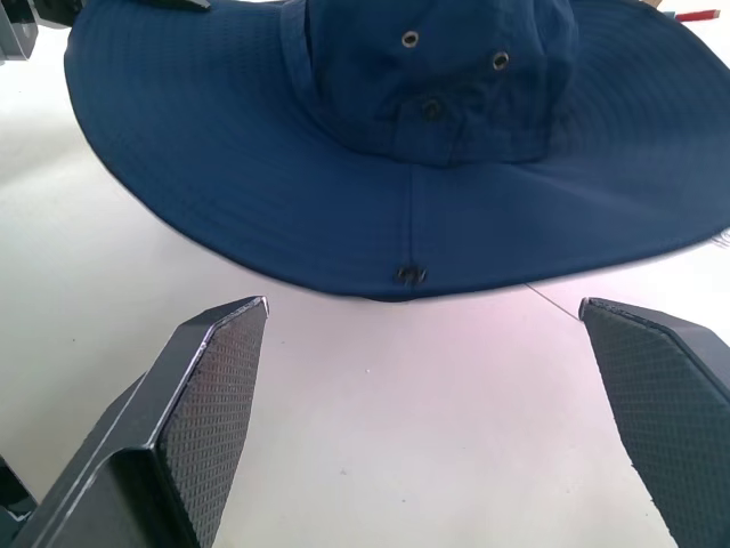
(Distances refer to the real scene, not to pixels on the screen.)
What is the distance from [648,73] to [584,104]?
3.1 cm

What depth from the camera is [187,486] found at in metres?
0.063

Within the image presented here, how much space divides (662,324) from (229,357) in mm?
75

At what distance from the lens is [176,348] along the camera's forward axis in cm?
7.1

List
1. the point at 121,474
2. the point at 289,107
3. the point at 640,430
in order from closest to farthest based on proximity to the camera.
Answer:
the point at 121,474 < the point at 640,430 < the point at 289,107

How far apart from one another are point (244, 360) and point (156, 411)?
0.029 metres

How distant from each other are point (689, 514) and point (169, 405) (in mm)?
79

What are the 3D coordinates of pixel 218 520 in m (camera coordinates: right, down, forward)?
(-0.023, 0.039, 0.072)

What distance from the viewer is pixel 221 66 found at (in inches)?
7.86

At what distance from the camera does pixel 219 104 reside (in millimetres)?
187

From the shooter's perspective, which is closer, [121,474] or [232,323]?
[121,474]

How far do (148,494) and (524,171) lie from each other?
0.173 metres

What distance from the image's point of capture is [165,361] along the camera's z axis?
6.9 cm

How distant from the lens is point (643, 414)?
8.0cm

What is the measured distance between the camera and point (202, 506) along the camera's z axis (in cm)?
6.6

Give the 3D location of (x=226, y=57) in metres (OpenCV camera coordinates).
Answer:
(-0.060, -0.098, 0.203)

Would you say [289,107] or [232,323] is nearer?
[232,323]

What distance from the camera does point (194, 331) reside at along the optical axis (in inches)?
2.95

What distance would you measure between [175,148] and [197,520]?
5.26 inches

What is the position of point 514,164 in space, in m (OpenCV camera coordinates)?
(0.068, -0.047, 0.195)

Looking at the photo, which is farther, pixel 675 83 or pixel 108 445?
pixel 675 83

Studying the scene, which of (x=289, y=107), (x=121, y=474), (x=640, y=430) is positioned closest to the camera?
(x=121, y=474)

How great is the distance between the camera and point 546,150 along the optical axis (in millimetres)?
202
